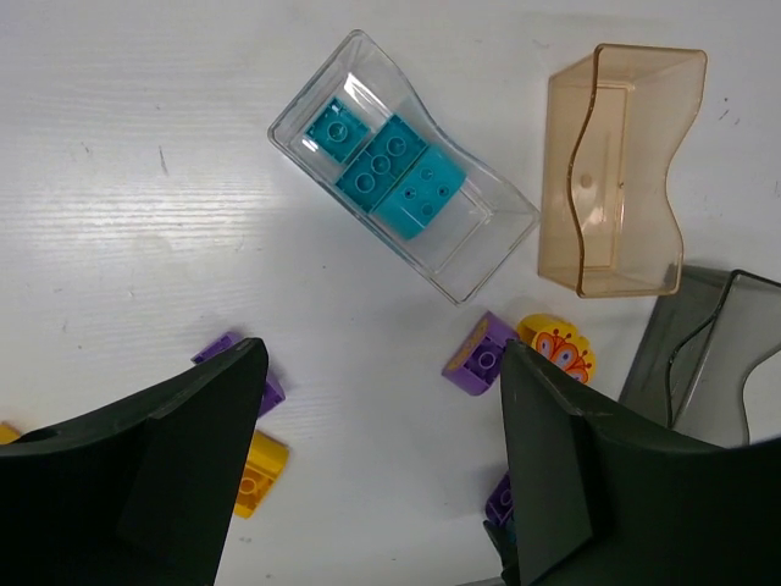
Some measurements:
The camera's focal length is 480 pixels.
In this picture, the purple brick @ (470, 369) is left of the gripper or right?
Right.
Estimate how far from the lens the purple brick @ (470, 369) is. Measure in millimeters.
370 mm.
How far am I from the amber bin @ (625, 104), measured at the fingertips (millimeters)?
333 mm.
